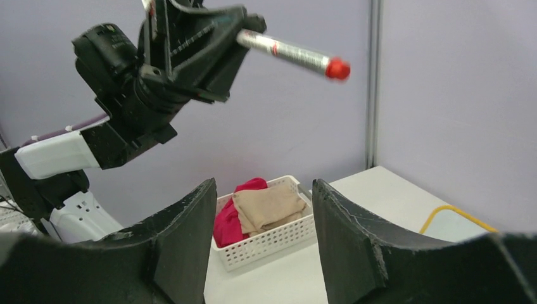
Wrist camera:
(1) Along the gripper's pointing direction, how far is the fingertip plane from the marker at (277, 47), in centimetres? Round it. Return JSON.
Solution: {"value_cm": 7}
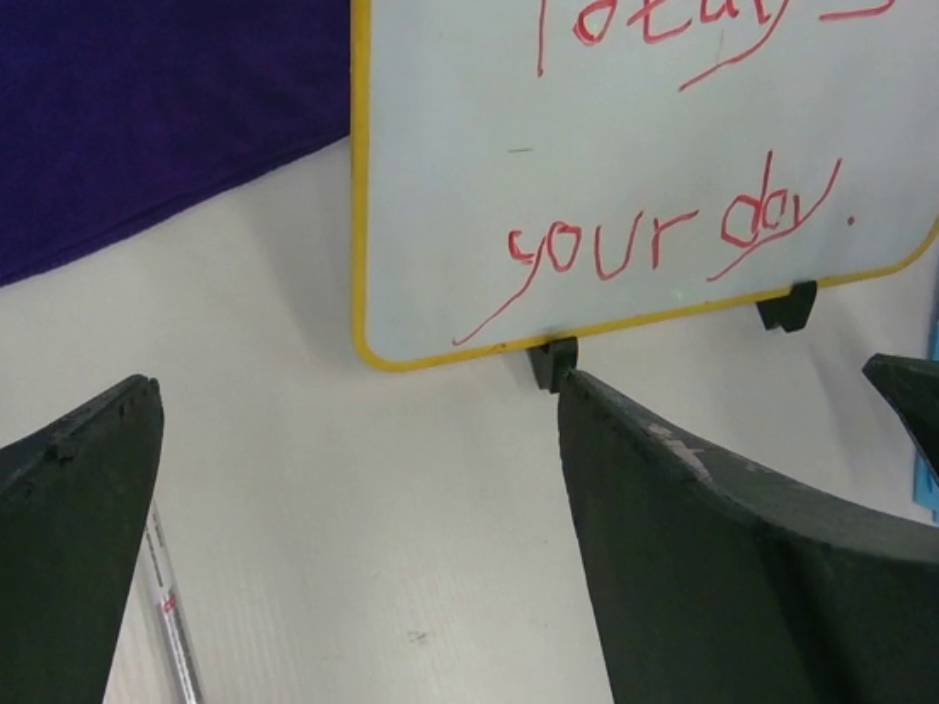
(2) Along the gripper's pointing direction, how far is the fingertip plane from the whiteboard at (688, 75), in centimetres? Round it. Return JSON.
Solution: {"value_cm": 18}
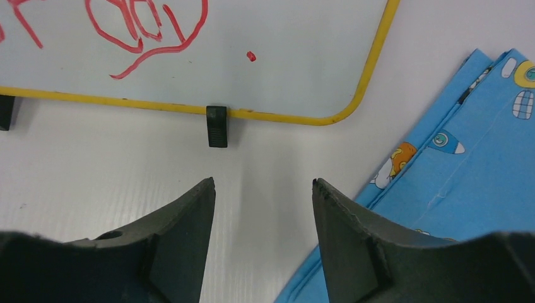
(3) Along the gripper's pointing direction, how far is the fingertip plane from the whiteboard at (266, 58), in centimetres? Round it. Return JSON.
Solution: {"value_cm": 6}
